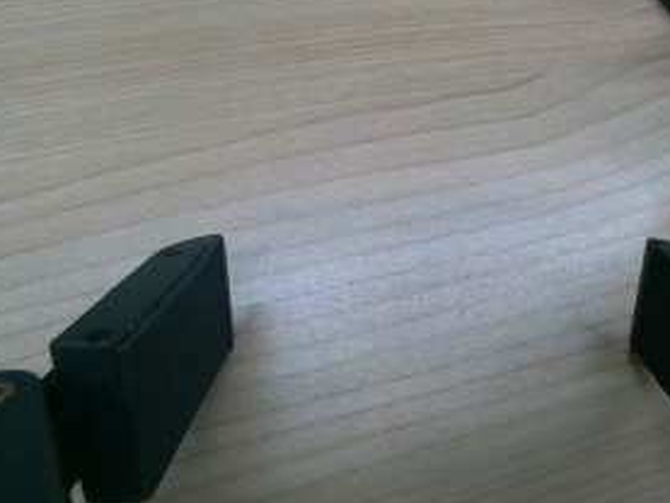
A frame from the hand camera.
Distance of the spot at (351, 320) from camera < 72 mm?
Answer: no
Is the camera closer to the spot at (66, 228) than to the spot at (197, 298)?
Answer: no
Looking at this photo, what's the depth of the spot at (330, 95), in millimetres?
Answer: about 133 mm
dist the spot at (134, 180) to the spot at (66, 228), in millimetres?
Answer: about 17 mm
Please tell me the depth of the spot at (134, 180) as seen from the camera. Answer in millimetres.
Answer: about 124 mm
Can you measure the spot at (351, 320) to the spot at (330, 95), in millimetres?
Answer: about 60 mm
What's the camera depth reading for the spot at (332, 122), in millimetres?
Answer: about 129 mm
How far back from the lens is the spot at (226, 216), in millimetres?
Answer: about 118 mm
